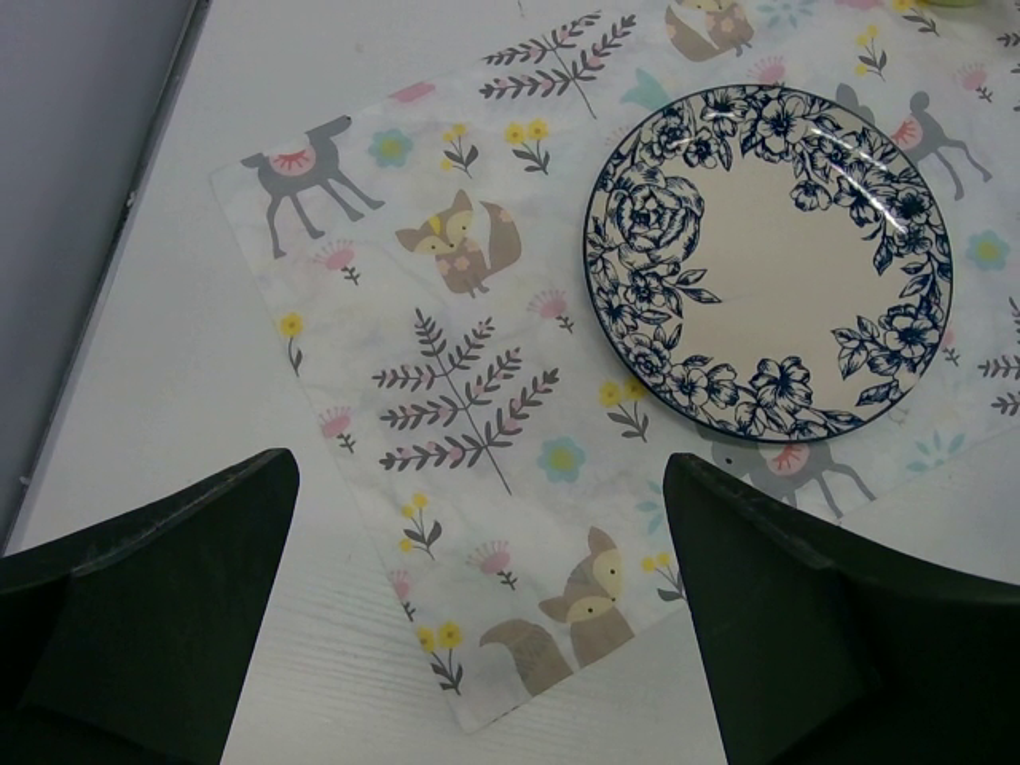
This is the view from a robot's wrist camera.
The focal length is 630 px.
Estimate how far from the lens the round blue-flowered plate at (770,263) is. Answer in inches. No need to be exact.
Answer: 15 inches
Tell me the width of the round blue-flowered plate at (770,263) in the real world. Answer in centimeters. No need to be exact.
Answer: 21 centimeters
